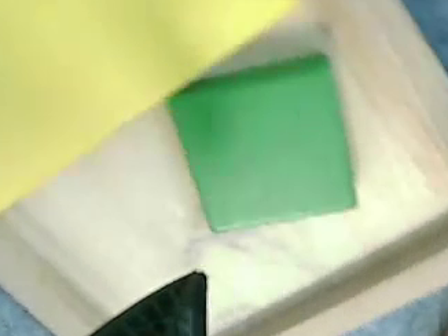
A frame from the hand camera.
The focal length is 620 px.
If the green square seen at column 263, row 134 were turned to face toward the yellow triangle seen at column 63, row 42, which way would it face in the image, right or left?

left

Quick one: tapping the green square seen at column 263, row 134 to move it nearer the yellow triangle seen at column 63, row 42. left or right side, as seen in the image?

right

